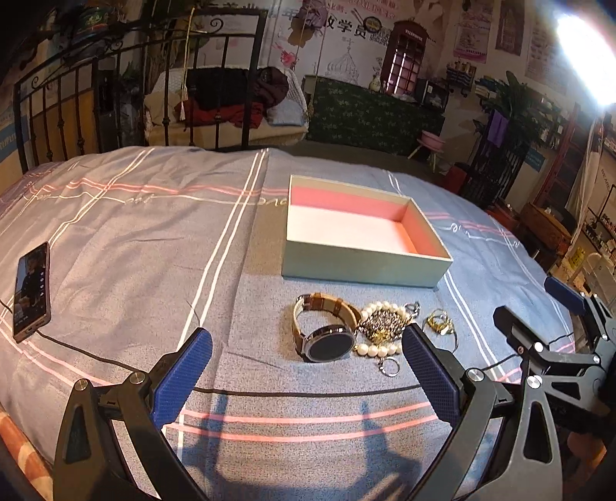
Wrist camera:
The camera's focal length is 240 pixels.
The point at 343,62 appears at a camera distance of 7 ft.
